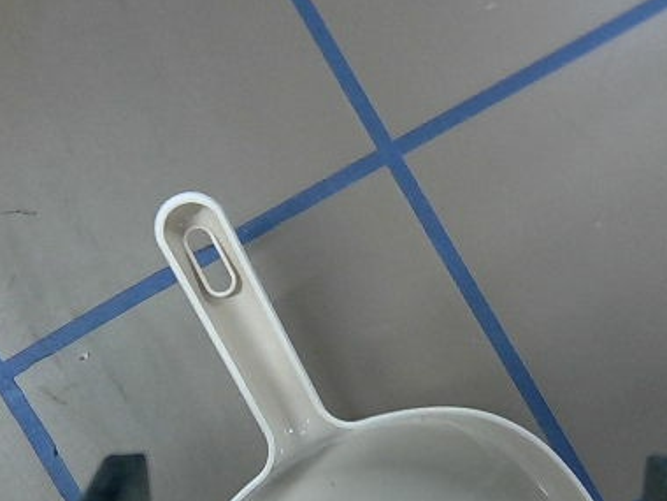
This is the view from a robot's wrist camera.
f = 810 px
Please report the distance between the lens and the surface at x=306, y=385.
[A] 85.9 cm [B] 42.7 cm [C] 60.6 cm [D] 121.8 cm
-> [B] 42.7 cm
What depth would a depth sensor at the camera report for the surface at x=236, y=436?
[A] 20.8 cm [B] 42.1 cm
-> [B] 42.1 cm
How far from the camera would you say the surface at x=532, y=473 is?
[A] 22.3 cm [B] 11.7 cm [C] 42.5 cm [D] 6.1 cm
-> [C] 42.5 cm
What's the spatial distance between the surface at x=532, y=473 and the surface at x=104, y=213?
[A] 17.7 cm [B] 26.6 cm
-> [B] 26.6 cm
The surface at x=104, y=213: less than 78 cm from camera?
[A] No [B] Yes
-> [B] Yes
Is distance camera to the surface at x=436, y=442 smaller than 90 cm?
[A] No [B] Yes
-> [B] Yes
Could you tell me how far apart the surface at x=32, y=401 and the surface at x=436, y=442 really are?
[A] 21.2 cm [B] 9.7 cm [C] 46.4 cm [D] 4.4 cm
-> [A] 21.2 cm
